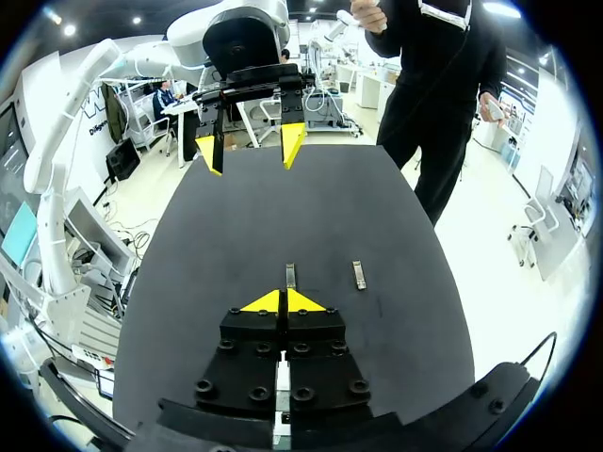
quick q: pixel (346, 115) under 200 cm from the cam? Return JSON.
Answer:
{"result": false}
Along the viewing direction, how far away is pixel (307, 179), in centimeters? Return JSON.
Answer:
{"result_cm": 50.6}
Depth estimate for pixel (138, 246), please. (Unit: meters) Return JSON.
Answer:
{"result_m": 1.361}
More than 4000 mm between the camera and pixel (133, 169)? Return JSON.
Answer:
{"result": false}
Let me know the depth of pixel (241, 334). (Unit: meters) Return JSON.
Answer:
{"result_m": 0.070}
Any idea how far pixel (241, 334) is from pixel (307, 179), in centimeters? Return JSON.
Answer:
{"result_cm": 46.5}
